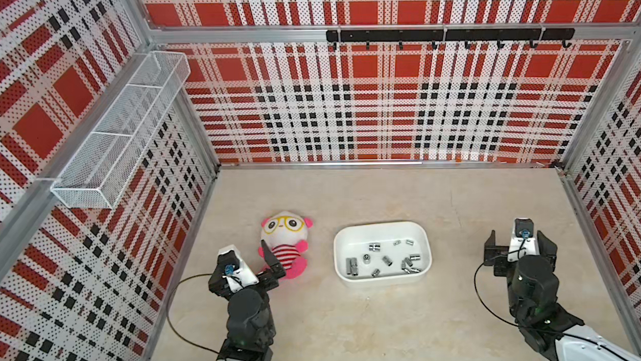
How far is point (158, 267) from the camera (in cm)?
98.1
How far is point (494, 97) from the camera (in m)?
1.100
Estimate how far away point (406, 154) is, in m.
1.283
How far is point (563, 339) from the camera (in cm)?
58.9
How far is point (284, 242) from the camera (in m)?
0.976
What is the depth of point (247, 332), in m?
0.618
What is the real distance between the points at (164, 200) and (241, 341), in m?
0.547
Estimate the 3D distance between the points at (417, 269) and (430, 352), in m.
0.209
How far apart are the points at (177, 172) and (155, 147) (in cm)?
12.3
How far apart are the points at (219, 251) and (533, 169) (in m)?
1.012
